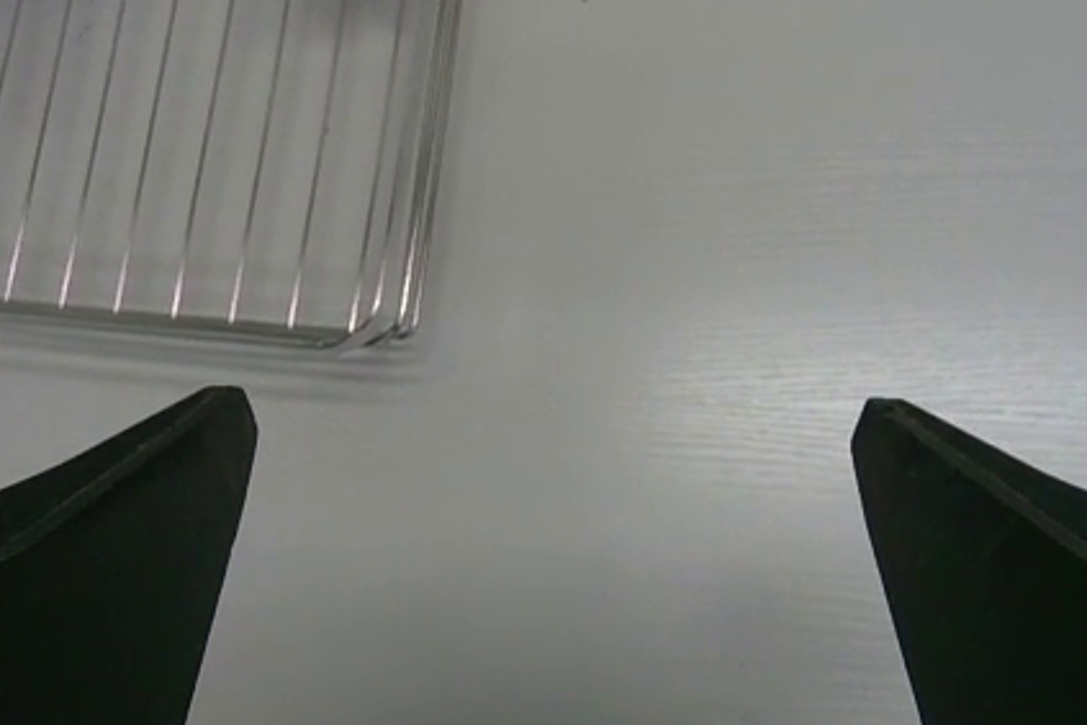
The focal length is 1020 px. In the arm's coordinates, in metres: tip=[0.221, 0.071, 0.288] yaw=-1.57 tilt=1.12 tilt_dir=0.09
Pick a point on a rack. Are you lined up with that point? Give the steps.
Rack: pixel (109, 106)
Going straight down, the gripper lands at: (682, 494)
Offset right in the image ≈ -0.284 m
Offset up in the image ≈ 0.198 m
Image right, in the arm's axes = (cos(yaw), sin(yaw)) = (cos(-1.57), sin(-1.57)) = (0.001, -1.000)
Image up, in the arm's axes = (-sin(yaw), cos(yaw)) = (1.000, 0.001)
Move = offset right × image right + offset up × image up = -0.284 × (0.001, -1.000) + 0.198 × (1.000, 0.001) = (0.198, 0.284) m
Target = tip + move = (0.221, 0.071) + (0.198, 0.284) = (0.419, 0.355) m
Distance to move = √(0.198² + 0.284²) = 0.346 m
Lined up (within 0.02 m)? 0.346 ≥ 0.02, so no
